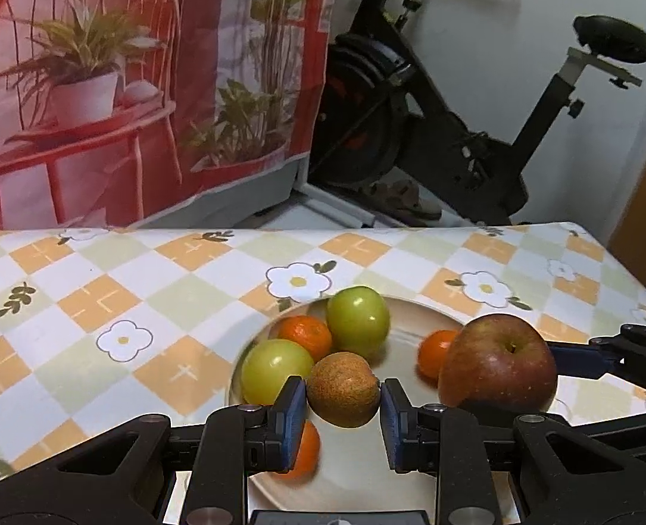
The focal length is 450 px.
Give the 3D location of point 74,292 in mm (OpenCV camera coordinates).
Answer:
(-213, 23, 340)

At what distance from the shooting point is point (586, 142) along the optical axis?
1.171 meters

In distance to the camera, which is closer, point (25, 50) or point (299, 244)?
point (299, 244)

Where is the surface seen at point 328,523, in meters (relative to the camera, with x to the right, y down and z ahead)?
(0.001, 0.039, 0.059)

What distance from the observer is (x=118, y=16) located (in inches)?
25.69

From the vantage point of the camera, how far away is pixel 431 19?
1292mm

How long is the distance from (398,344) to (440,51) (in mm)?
1297

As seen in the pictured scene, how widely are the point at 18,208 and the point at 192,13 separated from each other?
507mm

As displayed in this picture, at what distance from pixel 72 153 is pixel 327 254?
58.3 cm

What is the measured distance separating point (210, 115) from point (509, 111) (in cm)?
90.6

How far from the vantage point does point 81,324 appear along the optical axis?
31.2cm

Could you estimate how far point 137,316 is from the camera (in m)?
0.328

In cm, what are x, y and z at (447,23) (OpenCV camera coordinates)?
(39.7, -78.6, 126.8)

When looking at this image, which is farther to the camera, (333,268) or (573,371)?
(333,268)

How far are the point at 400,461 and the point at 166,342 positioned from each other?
0.815ft

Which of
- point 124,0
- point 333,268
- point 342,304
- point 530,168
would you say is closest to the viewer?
point 342,304

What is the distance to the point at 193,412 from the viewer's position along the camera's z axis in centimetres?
26.7

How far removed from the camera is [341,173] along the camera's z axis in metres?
1.422

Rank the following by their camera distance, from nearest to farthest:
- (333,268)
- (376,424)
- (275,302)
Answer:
(376,424), (275,302), (333,268)

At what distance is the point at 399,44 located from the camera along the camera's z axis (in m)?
1.138

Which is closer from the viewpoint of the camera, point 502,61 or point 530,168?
point 502,61

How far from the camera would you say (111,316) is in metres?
0.324

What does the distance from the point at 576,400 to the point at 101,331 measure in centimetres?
37.7
